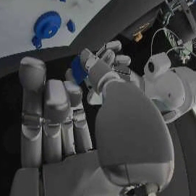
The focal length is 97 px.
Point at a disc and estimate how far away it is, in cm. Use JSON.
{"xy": [48, 24], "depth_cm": 16.0}
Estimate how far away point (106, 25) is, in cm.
38.8
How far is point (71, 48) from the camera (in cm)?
39.3
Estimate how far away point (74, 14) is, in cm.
20.4
